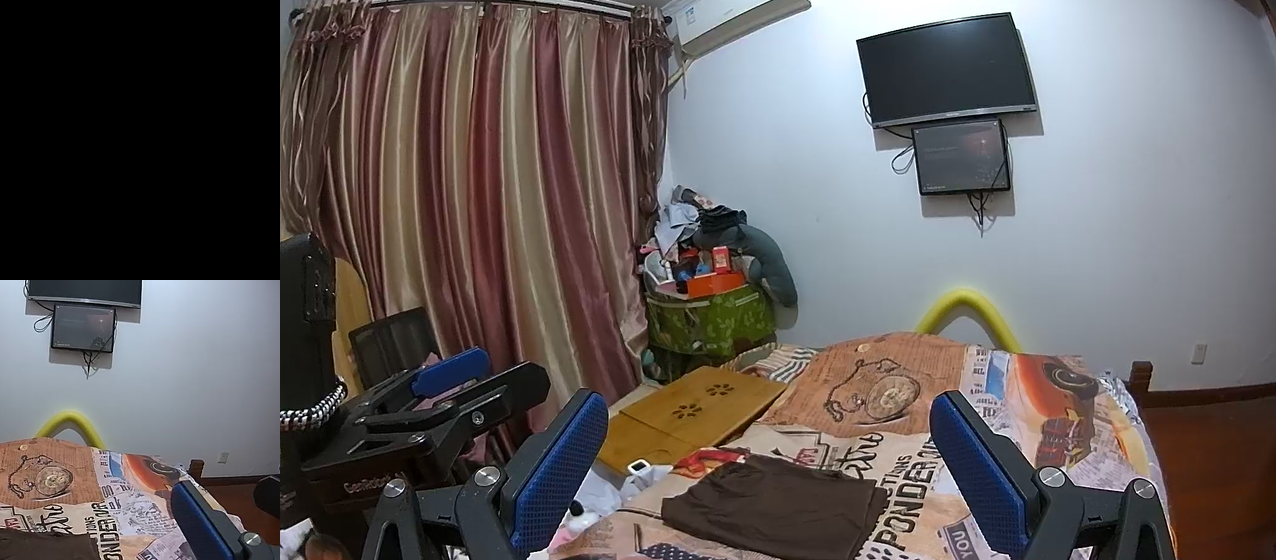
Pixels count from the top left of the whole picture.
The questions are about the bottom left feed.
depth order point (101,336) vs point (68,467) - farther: point (101,336)
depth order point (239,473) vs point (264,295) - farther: point (239,473)
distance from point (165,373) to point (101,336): 0.5 m
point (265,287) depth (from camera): 1.9 m
